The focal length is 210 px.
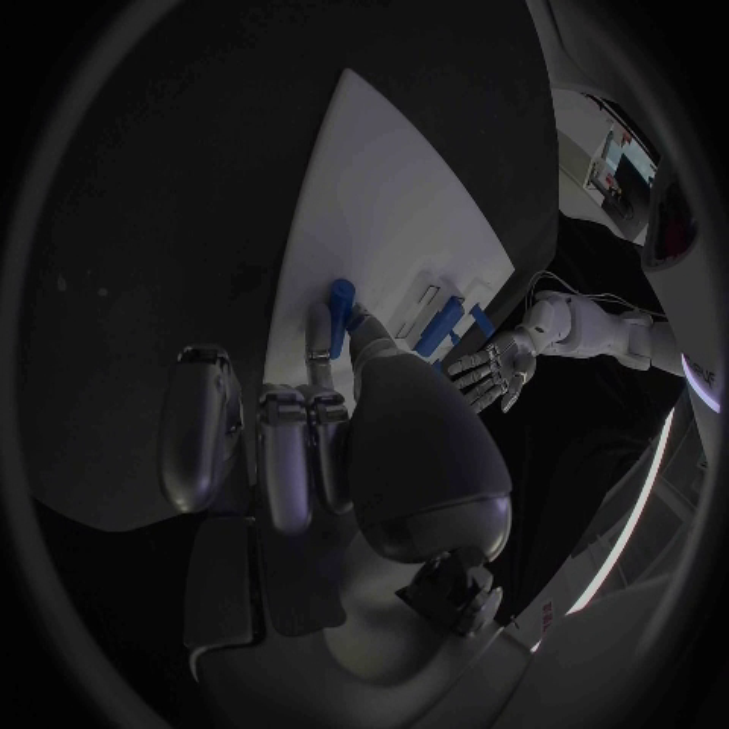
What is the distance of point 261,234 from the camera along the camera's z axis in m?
0.081

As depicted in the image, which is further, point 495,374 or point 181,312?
point 495,374

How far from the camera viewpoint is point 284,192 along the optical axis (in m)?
0.073

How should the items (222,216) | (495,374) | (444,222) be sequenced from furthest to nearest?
(495,374) → (444,222) → (222,216)

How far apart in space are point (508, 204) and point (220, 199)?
0.824 feet

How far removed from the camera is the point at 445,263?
174mm

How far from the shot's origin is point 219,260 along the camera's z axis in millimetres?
77

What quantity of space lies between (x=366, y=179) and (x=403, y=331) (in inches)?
5.00

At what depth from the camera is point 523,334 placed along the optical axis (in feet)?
1.176

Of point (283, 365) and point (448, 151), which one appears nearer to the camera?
point (448, 151)

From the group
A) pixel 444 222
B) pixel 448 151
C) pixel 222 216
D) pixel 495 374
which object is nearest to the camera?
pixel 222 216

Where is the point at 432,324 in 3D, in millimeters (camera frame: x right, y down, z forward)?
(74, -32, 199)

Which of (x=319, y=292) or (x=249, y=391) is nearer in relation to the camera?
(x=319, y=292)

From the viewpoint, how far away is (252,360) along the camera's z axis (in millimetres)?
135

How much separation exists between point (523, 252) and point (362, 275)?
35.6cm

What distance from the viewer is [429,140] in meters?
0.082

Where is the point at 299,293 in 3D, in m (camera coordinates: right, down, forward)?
(-0.035, -0.033, 0.115)

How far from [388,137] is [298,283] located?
0.253 feet

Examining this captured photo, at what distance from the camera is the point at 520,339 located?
356mm

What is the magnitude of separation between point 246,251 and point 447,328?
0.181 m

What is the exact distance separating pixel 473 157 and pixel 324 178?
11.0cm

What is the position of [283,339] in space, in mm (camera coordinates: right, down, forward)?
(-52, -13, 133)

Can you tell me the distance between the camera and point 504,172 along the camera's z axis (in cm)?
12.4
